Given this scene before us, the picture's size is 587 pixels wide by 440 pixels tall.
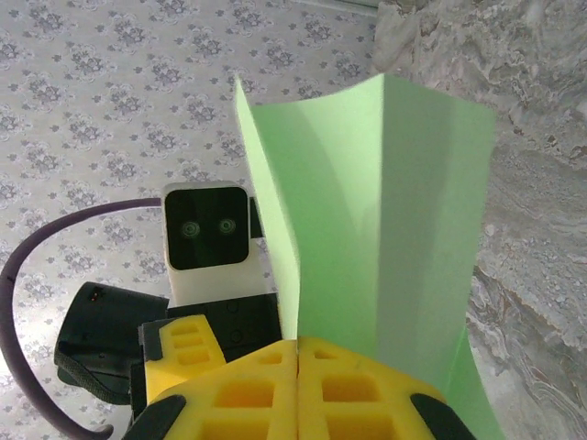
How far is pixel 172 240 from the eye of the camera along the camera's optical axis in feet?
0.59

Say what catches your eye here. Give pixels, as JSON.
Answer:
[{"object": "green paper", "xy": [390, 211]}]

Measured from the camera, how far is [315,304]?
0.349ft

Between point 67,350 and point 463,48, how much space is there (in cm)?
42.6

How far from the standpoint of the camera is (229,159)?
0.63 metres

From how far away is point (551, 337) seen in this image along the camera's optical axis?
9.32 inches

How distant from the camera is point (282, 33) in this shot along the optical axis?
619 millimetres

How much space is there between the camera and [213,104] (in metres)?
0.62

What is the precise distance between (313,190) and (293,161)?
0.037 feet

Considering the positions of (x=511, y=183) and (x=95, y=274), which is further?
(x=95, y=274)

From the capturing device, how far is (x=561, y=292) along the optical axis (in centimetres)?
23.2

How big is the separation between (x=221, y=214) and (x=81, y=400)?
0.61 meters

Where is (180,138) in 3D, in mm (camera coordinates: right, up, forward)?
(-198, 141, 617)

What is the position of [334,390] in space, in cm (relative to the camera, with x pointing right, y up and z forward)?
(0.8, -3.4, 7.1)

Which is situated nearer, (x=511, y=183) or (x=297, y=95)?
(x=511, y=183)

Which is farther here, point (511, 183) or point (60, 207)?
point (60, 207)

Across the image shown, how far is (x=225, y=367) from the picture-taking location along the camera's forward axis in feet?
0.24

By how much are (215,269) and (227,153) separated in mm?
470
